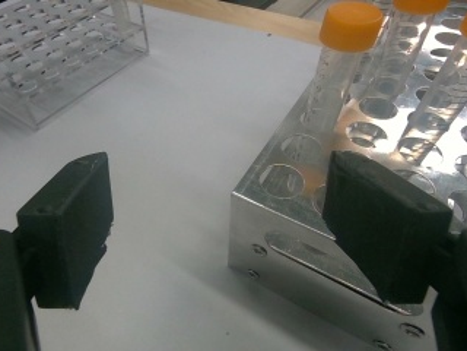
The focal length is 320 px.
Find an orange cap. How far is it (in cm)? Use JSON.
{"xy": [353, 18], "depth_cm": 11.8}
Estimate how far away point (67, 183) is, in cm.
8.0
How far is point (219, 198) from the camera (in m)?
0.23
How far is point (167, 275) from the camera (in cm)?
19.1
